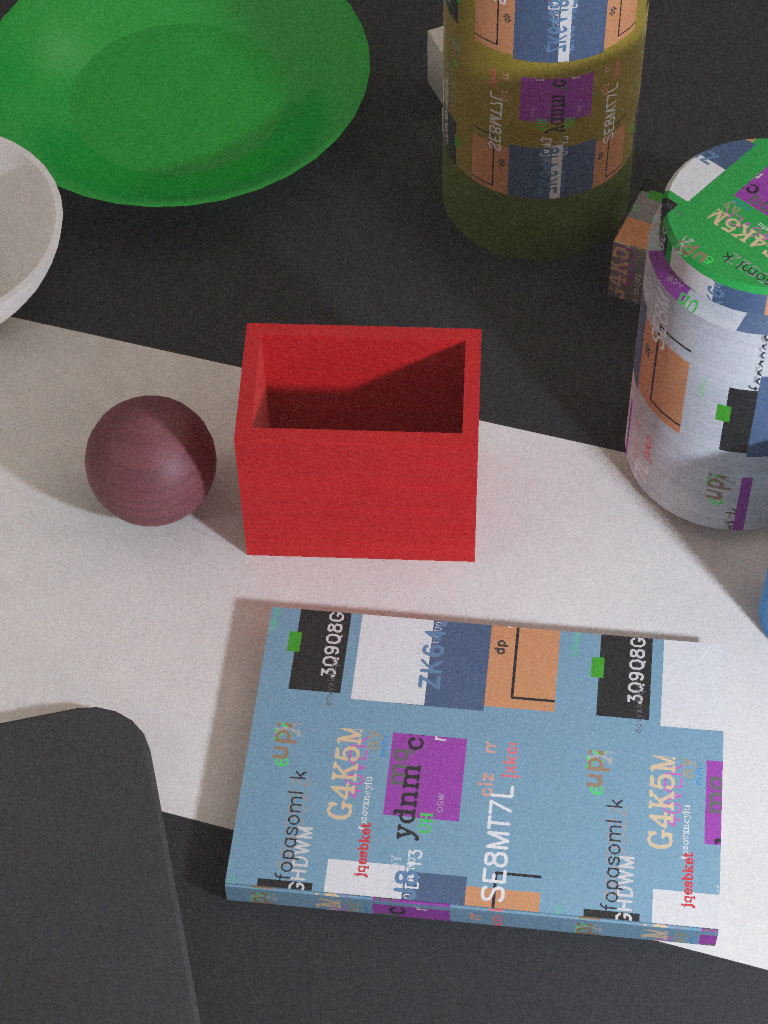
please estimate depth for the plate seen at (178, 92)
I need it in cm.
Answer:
About 108.5 centimetres.
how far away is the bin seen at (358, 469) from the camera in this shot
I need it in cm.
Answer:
About 87.3 centimetres.
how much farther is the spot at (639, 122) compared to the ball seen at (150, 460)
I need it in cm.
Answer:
About 18.0 centimetres.
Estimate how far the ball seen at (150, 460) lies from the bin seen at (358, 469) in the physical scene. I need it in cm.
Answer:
About 8.6 centimetres.
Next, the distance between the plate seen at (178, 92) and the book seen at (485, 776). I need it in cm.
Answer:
About 41.3 centimetres.
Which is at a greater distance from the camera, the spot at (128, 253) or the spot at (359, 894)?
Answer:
The spot at (128, 253).
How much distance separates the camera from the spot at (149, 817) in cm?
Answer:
About 84.0 centimetres.
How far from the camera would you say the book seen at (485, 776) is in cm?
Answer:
About 84.6 centimetres.
